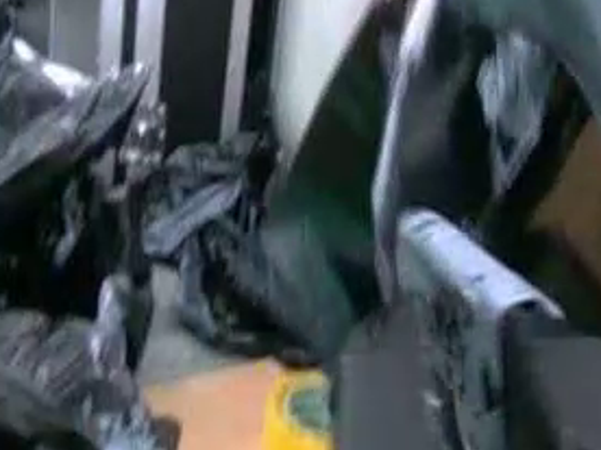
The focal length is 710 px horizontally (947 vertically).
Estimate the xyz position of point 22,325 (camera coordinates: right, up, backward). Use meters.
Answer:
(-0.263, -0.074, -0.712)

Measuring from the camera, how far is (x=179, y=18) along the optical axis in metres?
1.168

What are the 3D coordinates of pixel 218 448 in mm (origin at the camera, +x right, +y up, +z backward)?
(-79, -168, -709)

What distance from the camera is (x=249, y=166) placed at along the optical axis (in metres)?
1.229

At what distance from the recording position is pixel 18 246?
2.769 ft

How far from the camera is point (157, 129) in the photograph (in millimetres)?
1194

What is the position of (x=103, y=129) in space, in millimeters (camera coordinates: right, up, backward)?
(-226, 81, -877)

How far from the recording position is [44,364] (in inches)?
24.27

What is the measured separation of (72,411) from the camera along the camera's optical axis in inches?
23.20

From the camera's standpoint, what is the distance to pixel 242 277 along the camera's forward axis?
1.032m

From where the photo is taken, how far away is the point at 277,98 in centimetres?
128.5

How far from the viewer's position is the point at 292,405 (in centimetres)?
73.0
